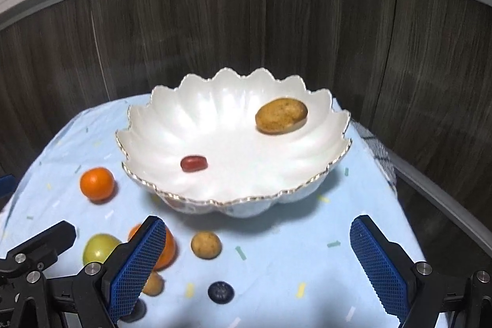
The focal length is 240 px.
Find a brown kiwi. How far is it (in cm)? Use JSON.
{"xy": [281, 115], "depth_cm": 33.5}
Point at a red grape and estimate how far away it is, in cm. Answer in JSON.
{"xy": [193, 163], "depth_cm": 28.5}
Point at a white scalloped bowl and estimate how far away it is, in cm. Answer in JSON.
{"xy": [160, 130], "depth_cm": 33.0}
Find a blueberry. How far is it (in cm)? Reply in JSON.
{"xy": [221, 292], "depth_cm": 17.2}
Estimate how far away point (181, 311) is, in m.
0.16
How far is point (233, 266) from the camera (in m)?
0.20
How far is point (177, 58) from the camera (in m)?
0.54
